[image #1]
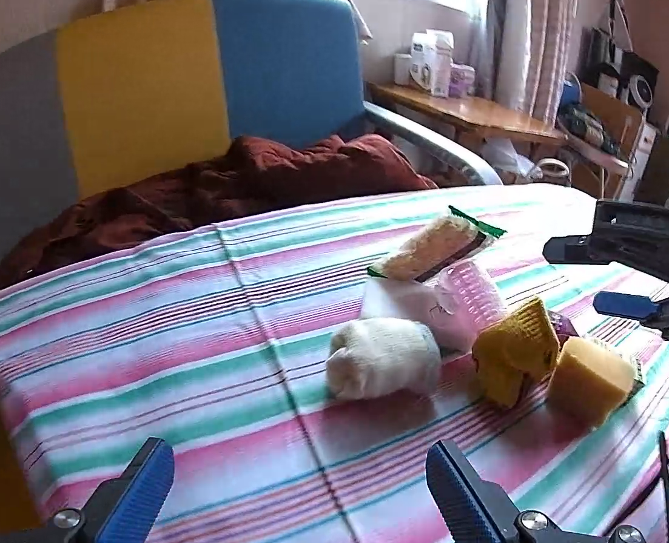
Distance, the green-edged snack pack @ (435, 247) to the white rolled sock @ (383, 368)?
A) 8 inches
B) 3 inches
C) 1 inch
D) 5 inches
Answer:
D)
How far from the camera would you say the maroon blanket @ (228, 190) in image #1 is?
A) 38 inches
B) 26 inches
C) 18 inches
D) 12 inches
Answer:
B)
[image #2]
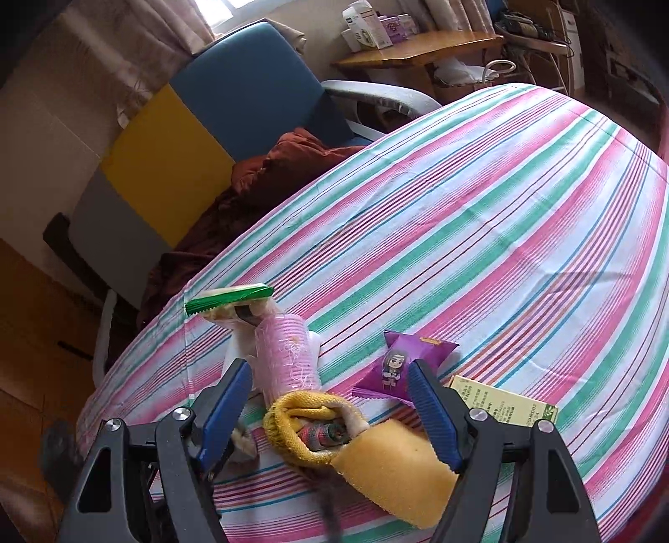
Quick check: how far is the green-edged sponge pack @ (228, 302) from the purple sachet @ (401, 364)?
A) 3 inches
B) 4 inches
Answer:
B)
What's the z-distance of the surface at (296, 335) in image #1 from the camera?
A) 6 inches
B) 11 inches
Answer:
B)
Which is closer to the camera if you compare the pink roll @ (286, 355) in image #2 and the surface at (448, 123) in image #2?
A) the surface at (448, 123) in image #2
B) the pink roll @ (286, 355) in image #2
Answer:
B)
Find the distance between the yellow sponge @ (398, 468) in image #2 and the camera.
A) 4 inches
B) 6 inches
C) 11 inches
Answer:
A)
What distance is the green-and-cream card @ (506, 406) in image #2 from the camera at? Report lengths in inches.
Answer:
4 inches
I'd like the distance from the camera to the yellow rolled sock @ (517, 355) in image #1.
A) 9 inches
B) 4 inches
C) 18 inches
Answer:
A)
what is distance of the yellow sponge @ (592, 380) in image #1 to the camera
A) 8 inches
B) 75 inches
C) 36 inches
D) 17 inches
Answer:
A)
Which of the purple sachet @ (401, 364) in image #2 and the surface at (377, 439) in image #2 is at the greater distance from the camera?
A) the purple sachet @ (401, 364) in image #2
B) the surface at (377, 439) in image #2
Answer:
A)
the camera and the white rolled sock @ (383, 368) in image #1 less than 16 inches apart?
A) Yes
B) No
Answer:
A)
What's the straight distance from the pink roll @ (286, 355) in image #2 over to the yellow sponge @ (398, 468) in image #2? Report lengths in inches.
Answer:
4 inches
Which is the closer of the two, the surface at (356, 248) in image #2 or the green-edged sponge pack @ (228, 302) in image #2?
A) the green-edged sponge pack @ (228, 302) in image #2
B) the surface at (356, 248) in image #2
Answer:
A)
